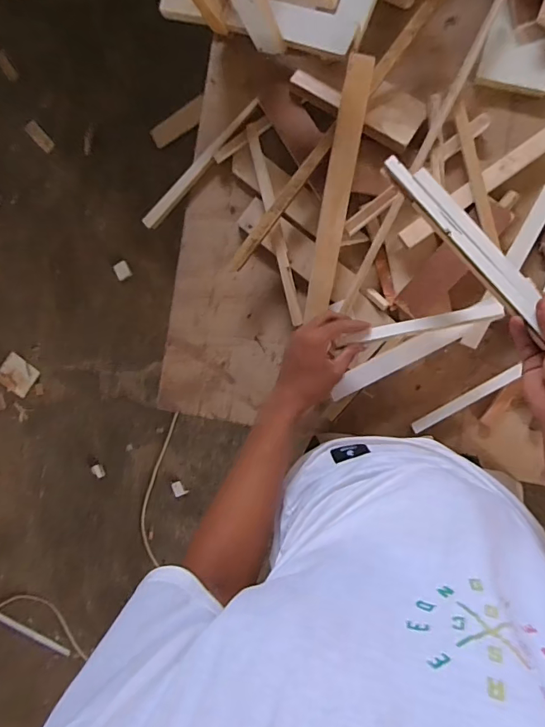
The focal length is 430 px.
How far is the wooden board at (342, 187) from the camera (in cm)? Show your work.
Edges: (362, 54), (314, 317)
Real size ≈ 38.9 cm
Size in pixels = √((362 − 314)² + (317 − 54)²) = 267 px
Distance from the camera = focal length × real size ÷ size in pixels = 430 × 38.9 ÷ 267 = 62.6 cm
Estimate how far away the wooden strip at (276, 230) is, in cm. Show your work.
Edges: (250, 124), (297, 325)
Real size ≈ 31.7 cm
Size in pixels = √((297 − 250)² + (325 − 124)²) = 206 px
Distance from the camera = focal length × real size ÷ size in pixels = 430 × 31.7 ÷ 206 = 66.2 cm
